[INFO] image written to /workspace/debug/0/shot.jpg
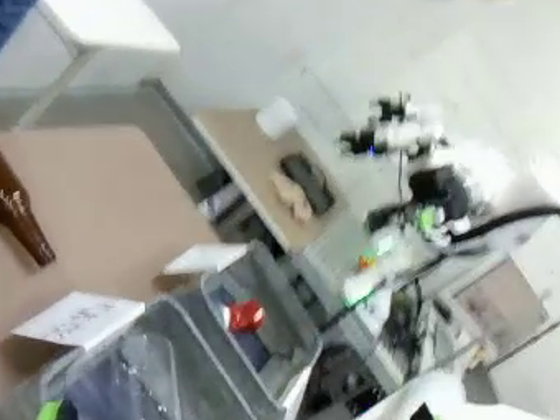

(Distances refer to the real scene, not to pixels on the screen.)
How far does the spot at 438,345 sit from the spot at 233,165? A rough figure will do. About 4ft
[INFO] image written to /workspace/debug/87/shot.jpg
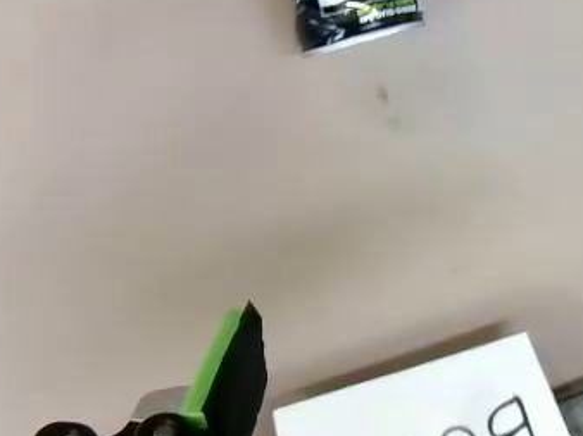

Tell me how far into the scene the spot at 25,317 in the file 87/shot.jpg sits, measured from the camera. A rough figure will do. About 1ft
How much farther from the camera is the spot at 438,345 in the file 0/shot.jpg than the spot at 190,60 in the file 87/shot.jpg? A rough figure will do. 7ft
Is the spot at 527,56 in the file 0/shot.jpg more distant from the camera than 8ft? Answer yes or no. Yes
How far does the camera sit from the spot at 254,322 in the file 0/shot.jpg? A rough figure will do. About 3ft
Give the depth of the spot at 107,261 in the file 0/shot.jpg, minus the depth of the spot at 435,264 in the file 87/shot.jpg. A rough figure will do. 2ft
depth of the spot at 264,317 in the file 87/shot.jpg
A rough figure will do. About 1ft
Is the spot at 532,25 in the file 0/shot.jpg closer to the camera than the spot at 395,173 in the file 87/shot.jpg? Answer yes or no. No
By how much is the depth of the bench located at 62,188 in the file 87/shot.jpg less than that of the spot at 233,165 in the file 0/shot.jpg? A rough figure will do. 6ft
